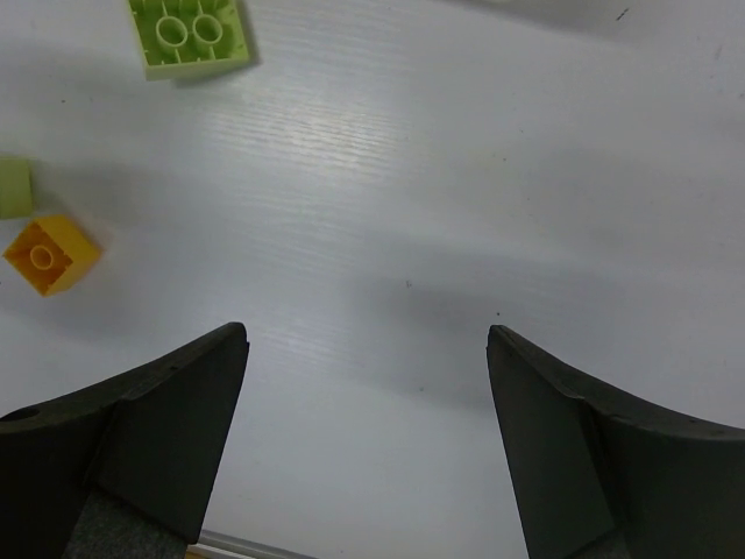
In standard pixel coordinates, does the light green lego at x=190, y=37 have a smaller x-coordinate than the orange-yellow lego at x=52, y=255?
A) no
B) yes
A)

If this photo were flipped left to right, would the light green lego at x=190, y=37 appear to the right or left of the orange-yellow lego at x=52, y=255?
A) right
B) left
B)

